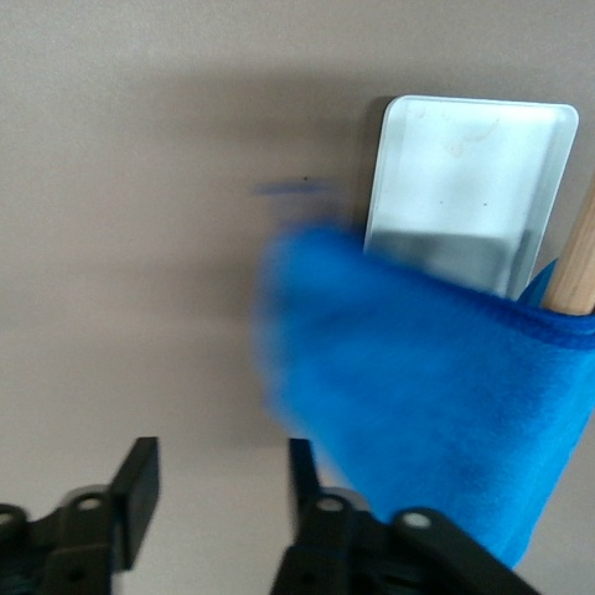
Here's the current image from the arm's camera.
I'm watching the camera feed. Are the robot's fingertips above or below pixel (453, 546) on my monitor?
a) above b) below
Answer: a) above
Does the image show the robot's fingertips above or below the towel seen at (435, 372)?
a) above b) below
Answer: b) below
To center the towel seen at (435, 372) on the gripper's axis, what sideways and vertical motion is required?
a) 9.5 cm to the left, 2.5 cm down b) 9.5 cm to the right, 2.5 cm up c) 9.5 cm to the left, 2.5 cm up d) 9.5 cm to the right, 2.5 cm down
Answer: b) 9.5 cm to the right, 2.5 cm up
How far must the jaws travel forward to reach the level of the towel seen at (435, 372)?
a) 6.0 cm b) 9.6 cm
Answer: a) 6.0 cm
